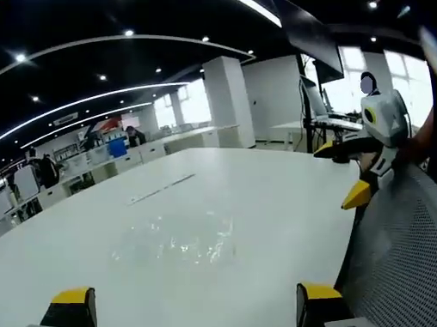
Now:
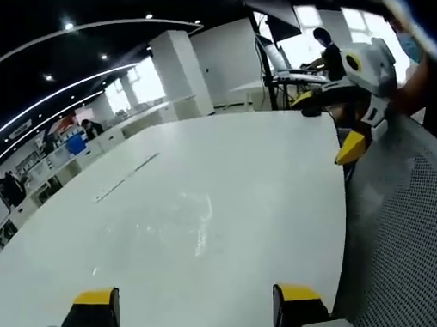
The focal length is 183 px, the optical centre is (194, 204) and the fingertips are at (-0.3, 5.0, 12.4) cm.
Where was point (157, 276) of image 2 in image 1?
[170, 278]
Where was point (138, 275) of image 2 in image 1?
[152, 274]
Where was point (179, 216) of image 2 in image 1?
[202, 231]
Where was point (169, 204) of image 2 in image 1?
[196, 219]
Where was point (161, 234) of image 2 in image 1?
[183, 244]
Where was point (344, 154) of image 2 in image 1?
[350, 200]
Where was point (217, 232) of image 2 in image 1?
[233, 249]
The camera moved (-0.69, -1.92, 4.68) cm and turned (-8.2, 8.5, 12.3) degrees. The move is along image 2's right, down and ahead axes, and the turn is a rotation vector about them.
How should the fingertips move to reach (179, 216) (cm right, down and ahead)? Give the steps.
Same point in image 1: (202, 231)
Lens distortion: too large to triangulate
Depth by eye ≈ 32.8 cm
Right of the camera = (x - centre x) * depth / focal length = (179 - 194) * 32.8 / 183 = -2.7 cm
Down from the camera = (y - centre y) * depth / focal length = (216 - 204) * 32.8 / 183 = 2.2 cm
From the fingertips = (right, down, depth) - fingertips = (-2.7, 2.2, 32.8) - (-0.3, 5.0, 12.4) = (-2.4, -2.8, 20.4) cm
Is that point where the fingertips would close? no
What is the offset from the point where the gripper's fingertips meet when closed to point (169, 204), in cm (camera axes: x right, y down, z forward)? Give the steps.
Same point in image 1: (196, 219)
Lens distortion: small
Corrected for the turn = (196, 219) rotated by (8.2, -8.5, -12.3) degrees = (169, 195)
Parallax in y = 195 - 204 = -9 px, too small to triangulate
Depth by eye ≈ 36.8 cm
Right of the camera = (x - centre x) * depth / focal length = (169 - 194) * 36.8 / 183 = -5.0 cm
Down from the camera = (y - centre y) * depth / focal length = (204 - 204) * 36.8 / 183 = 0.0 cm
From the fingertips = (right, down, depth) - fingertips = (-5.0, 0.0, 36.8) - (-0.3, 5.0, 12.4) = (-4.7, -5.0, 24.4) cm
Is that point where the fingertips would close? no
